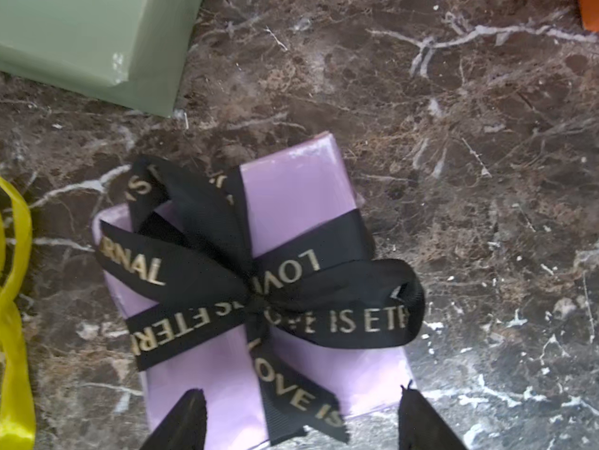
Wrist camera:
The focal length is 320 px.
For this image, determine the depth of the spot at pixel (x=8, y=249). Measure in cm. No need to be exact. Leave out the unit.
24
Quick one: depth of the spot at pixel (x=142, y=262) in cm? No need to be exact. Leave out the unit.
13
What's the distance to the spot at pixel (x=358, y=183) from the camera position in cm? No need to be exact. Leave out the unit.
24
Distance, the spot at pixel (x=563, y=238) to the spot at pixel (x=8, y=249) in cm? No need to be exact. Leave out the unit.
41
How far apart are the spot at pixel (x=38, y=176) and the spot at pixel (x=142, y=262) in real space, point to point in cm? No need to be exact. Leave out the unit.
18
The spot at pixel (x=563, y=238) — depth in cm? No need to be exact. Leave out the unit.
23
